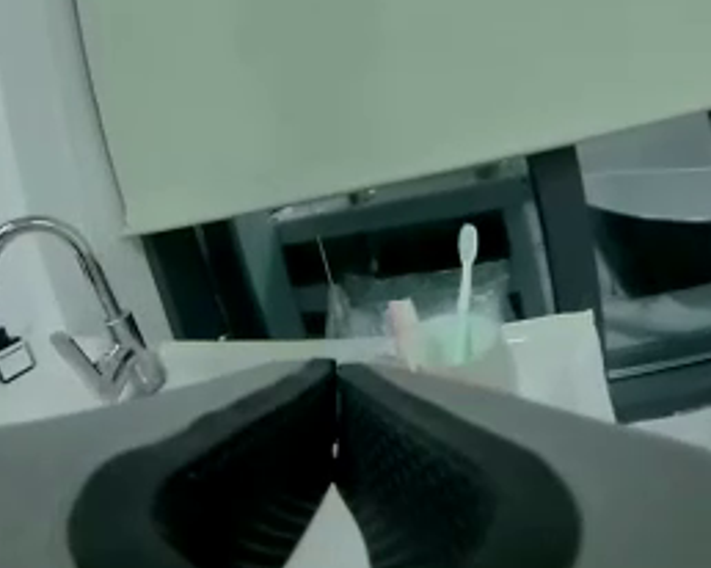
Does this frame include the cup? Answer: Yes
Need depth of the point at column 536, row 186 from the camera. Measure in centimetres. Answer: 55.5 centimetres
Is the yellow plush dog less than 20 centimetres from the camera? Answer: No yellow plush dog in this image
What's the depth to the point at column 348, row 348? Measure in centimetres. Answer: 46.3 centimetres
